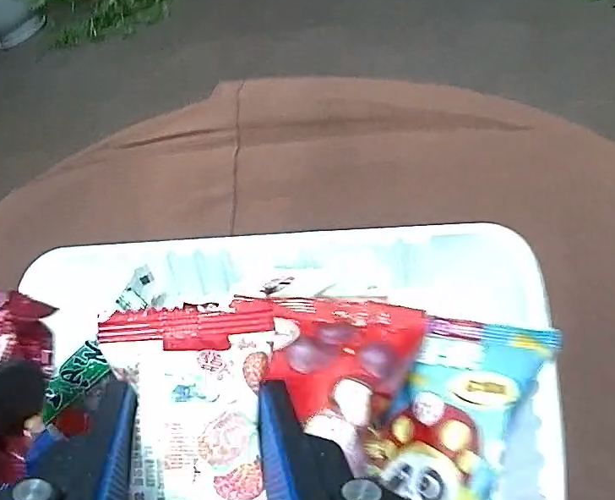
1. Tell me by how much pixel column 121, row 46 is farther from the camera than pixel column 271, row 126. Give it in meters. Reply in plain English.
About 1.22 m further away.
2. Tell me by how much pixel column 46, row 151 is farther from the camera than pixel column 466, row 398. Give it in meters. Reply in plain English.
About 1.13 m further away.
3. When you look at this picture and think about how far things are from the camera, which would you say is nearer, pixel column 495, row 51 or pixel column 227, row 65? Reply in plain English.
Pixel column 495, row 51, it seems.
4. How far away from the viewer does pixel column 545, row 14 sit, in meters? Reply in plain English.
That's 1.22 m.
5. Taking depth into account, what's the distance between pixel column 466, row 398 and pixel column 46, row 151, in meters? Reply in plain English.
Approximately 1.42 m.
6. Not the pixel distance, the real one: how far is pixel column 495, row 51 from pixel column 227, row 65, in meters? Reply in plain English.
Close to 0.71 m.
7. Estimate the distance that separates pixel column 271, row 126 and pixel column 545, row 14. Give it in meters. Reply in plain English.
approx 1.24 m
